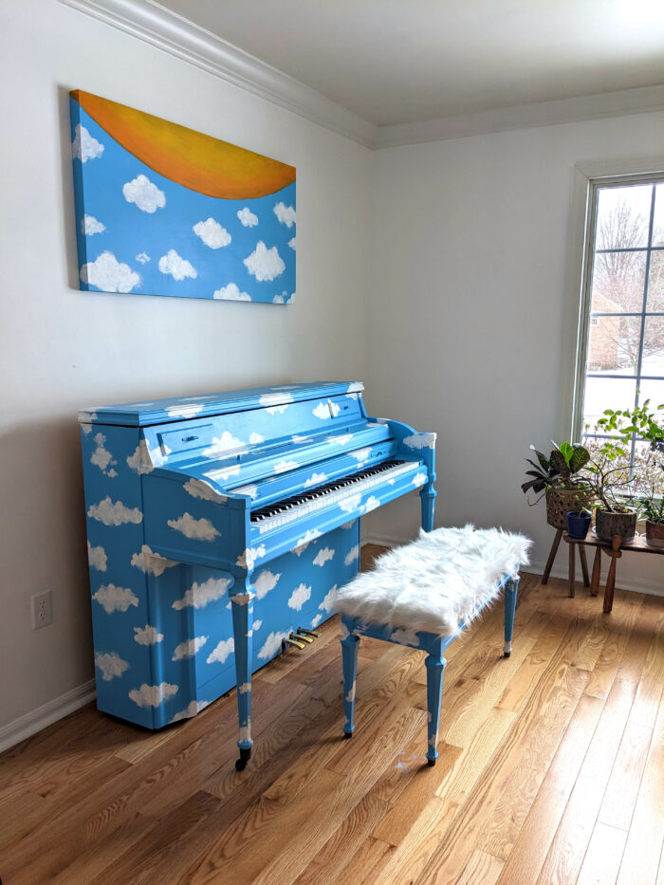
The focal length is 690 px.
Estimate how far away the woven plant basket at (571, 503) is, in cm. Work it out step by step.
Opposite edges: (545, 503), (592, 503)
True size ≈ 22.9 cm
Size in pixels = 592 − 545 = 47 px
Depth = focal length × true size / size in pixels = 690 × 22.9 / 47 = 336.2 cm
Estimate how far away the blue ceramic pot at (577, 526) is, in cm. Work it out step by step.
Opposite edges: (580, 511), (580, 541)
True size ≈ 13.9 cm
Size in pixels = 541 − 511 = 30 px
Depth = focal length × true size / size in pixels = 690 × 13.9 / 30 = 319.7 cm
